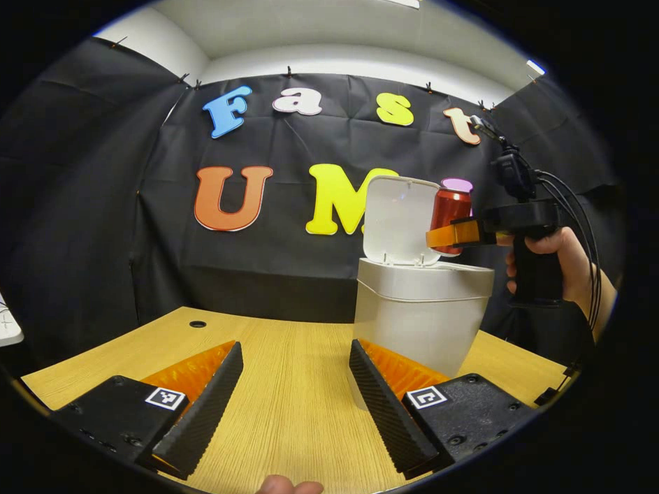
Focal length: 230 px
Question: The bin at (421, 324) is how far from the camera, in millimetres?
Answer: It's about 252 mm away.

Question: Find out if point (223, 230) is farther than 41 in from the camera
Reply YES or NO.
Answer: NO

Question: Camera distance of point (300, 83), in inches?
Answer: 31.9 in or so.

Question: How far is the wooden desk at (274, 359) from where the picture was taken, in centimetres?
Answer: 42.6 cm.

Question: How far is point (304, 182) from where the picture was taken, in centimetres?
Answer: Point (304, 182) sits about 81.4 cm away.

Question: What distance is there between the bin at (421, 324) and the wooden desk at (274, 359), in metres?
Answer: Just about 0.340 m.

